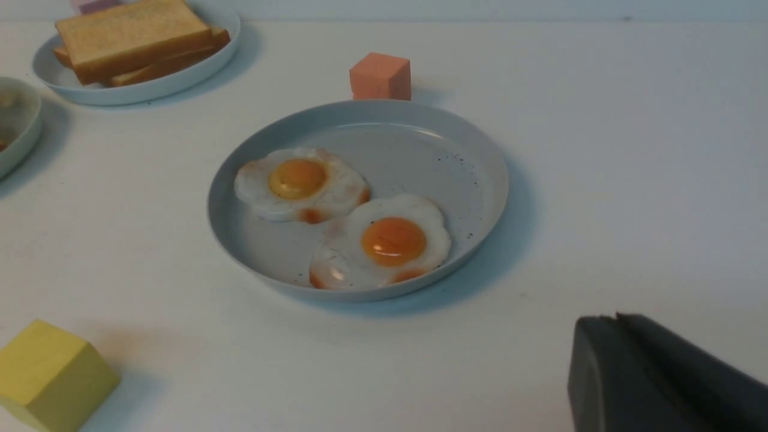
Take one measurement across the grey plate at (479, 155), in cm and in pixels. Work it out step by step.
Physical size ≈ 18.2 cm
Edge pixels: (207, 201), (508, 201)
Size in the image = 508 − 207 = 301 px
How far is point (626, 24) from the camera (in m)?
0.507
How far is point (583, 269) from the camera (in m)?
0.298
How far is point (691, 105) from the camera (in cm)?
40.4
